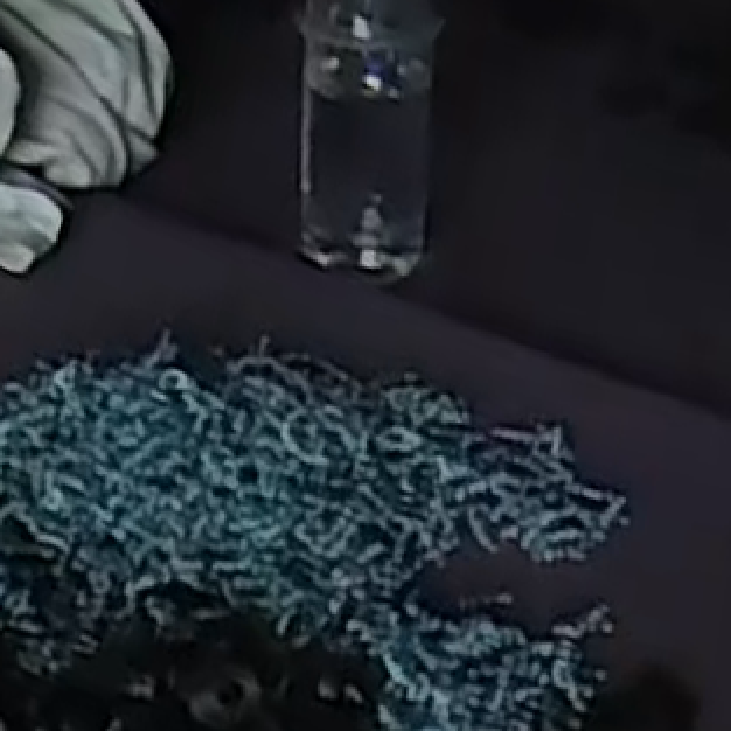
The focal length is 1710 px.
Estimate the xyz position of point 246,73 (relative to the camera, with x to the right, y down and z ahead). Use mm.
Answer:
(-62, -152, 887)

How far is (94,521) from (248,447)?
66 millimetres

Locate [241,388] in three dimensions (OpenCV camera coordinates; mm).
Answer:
(-48, 9, 668)

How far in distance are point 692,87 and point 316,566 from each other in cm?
49.4

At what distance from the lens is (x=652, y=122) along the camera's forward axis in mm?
949

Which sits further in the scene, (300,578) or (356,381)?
(356,381)

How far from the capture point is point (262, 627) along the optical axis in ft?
1.826

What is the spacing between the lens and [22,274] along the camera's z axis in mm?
762

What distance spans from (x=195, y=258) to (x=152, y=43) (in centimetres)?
15.1

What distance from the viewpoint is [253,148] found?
0.891 m

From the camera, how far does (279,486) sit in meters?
0.618

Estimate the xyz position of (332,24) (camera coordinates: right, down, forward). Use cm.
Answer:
(-1.4, -14.9, 74.2)

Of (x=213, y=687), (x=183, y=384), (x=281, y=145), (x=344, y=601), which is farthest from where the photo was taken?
(x=281, y=145)

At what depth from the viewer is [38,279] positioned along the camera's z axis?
0.760m

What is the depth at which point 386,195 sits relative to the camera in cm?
82.9

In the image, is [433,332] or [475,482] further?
[433,332]

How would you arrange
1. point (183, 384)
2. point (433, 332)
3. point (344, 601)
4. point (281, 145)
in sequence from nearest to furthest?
point (344, 601) < point (183, 384) < point (433, 332) < point (281, 145)

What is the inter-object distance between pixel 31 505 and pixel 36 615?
0.183 feet

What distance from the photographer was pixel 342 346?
2.429 ft

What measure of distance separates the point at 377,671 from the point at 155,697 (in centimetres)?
7.6

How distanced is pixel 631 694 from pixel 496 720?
5.1 cm

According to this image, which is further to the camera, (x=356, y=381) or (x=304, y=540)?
(x=356, y=381)

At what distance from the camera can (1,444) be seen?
0.623 m
